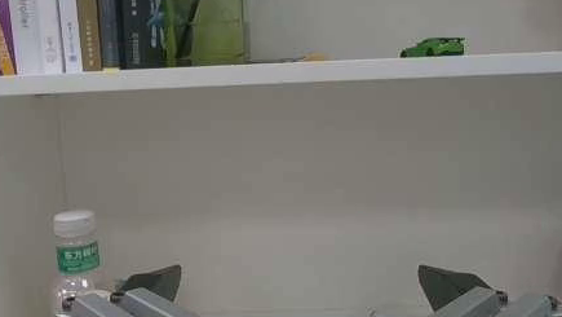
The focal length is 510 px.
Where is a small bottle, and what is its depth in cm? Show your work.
Position in the image: (204, 18)
Opposite edges: (165, 16), (245, 12)
Apparent size = √((245 − 165)² + (16 − 12)²) = 80 px
Actual size ≈ 9.0 cm
Depth = focal length × actual size ÷ apparent size = 510 × 9.0 ÷ 80 = 57.4 cm
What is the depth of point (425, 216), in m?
0.72
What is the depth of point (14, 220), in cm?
59.0
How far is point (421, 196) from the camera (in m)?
0.71
